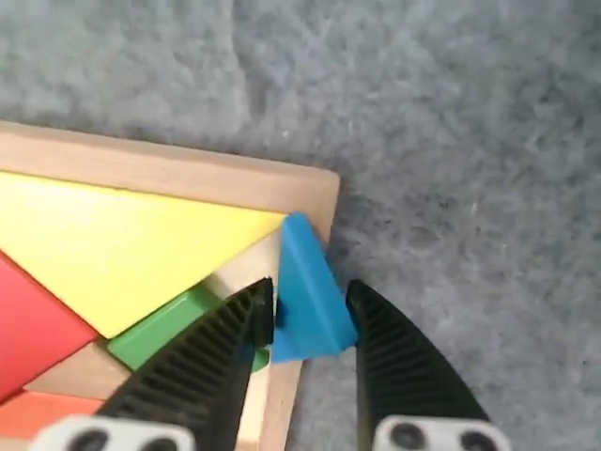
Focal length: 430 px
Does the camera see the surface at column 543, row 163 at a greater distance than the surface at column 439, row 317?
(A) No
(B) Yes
A
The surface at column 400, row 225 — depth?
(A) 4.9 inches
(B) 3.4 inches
A
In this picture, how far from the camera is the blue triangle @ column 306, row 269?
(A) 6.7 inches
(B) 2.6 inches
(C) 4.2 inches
C
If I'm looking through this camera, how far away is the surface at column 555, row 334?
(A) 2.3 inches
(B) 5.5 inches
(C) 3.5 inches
B
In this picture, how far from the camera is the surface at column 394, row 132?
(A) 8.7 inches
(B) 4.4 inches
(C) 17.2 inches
B
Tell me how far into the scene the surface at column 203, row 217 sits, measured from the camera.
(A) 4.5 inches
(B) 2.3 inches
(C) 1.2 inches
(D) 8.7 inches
A
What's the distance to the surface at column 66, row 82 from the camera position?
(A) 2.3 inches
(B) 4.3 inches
B
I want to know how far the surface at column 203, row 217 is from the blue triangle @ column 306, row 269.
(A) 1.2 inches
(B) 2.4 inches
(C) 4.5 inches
A
